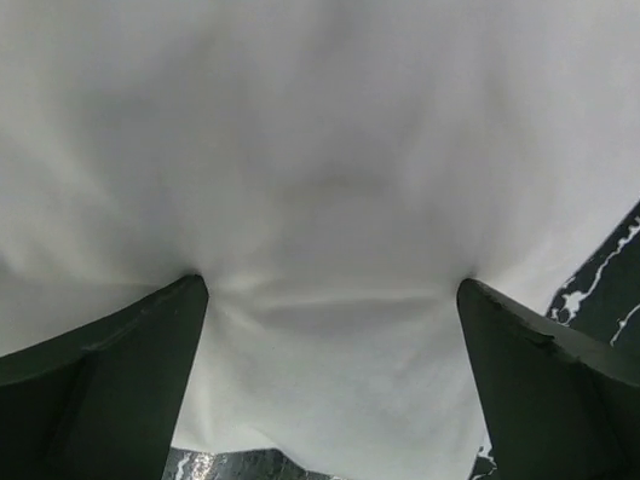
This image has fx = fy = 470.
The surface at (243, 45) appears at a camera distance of 0.124 metres.
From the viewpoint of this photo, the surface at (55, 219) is 0.137 metres away.
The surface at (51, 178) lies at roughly 0.134 metres from the camera.
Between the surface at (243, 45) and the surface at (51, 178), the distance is 0.066 metres.
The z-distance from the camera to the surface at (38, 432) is 0.069 metres.
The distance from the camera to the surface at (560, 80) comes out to 0.131 metres.
